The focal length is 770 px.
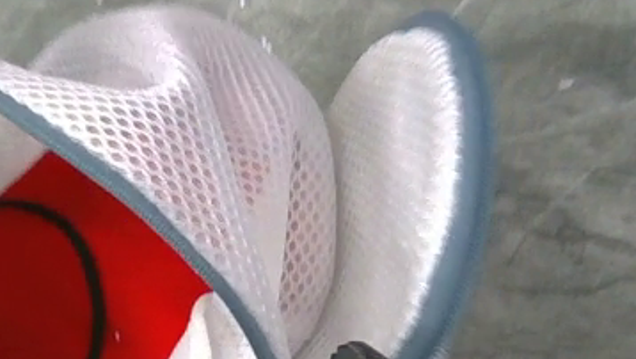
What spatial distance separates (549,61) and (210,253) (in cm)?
16.6

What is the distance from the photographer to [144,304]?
0.915 feet

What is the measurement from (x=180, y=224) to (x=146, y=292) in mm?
117

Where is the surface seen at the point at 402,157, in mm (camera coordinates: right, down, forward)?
(21, -5, 211)

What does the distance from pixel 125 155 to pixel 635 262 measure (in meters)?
0.174

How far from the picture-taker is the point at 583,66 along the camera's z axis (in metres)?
0.286

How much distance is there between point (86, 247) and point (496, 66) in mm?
166

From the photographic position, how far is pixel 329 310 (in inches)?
8.72

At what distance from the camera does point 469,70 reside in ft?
0.658

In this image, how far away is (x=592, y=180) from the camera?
0.906ft

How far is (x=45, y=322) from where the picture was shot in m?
0.278

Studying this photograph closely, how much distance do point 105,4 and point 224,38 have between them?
15.2 centimetres

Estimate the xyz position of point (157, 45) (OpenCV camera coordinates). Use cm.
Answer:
(-4.6, -3.8, 21.8)

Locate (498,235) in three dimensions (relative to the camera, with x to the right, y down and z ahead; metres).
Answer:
(0.061, 0.020, 0.282)

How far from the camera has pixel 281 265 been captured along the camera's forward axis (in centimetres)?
21.0

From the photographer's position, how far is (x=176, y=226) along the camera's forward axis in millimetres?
171

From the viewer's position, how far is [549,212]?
27.8 cm
